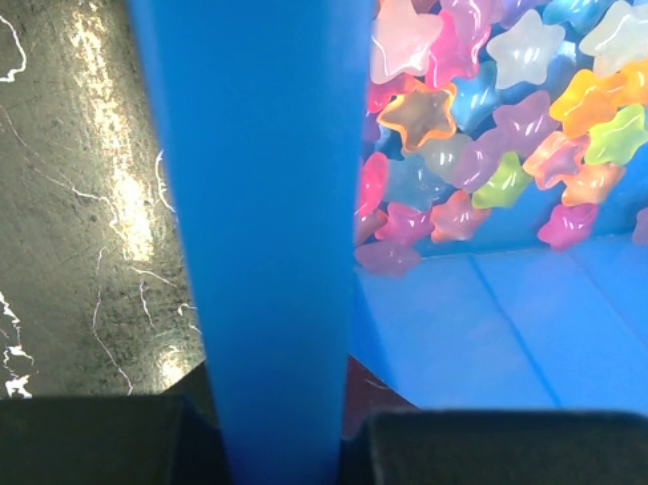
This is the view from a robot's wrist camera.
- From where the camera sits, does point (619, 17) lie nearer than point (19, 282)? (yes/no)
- yes
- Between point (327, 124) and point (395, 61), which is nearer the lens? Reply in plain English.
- That's point (327, 124).
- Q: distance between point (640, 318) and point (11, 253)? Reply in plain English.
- approx 223 millimeters
